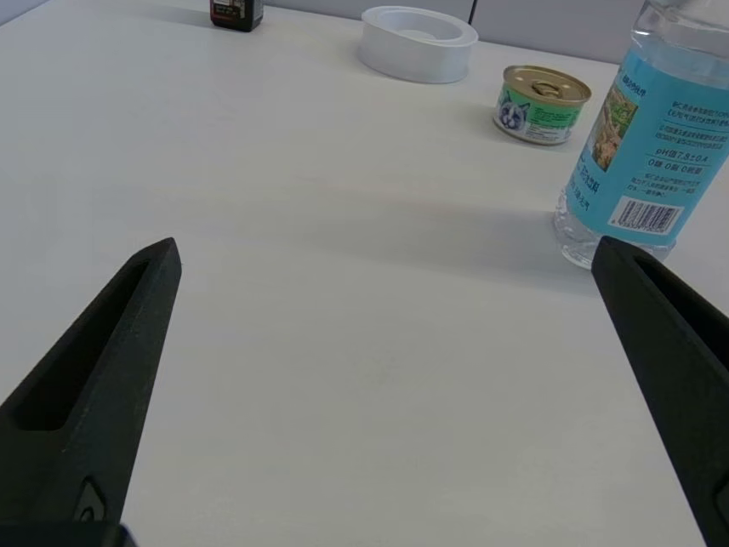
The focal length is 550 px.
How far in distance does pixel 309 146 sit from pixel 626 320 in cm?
28.5

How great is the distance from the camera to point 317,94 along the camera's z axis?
43.3cm

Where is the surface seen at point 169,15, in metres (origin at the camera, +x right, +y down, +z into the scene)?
(-0.188, -0.248, 0.525)

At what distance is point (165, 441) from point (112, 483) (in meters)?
0.117

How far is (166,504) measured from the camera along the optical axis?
17.3 cm

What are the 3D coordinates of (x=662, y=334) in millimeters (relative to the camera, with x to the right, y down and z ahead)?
(53, 11, 98)

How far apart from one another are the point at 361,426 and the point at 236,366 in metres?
0.056

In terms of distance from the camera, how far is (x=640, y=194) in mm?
267

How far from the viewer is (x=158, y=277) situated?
4.17 inches

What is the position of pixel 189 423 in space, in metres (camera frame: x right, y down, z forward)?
(-0.064, 0.054, 0.197)

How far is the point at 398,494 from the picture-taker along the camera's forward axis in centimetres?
18.8

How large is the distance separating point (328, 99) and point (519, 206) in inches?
6.90

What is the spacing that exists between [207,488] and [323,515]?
3.9cm

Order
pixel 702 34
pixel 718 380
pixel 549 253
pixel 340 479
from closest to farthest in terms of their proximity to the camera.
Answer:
1. pixel 718 380
2. pixel 340 479
3. pixel 702 34
4. pixel 549 253

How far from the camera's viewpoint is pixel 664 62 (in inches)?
9.27

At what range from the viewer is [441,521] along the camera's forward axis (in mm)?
183

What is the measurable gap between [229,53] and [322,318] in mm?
324

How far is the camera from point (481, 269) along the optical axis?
0.292m

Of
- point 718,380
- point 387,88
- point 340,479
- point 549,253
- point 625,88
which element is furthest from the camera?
point 387,88

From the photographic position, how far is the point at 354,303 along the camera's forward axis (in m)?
0.258

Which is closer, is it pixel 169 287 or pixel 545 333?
pixel 169 287

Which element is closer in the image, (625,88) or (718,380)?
(718,380)

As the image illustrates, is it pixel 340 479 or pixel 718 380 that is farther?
pixel 340 479
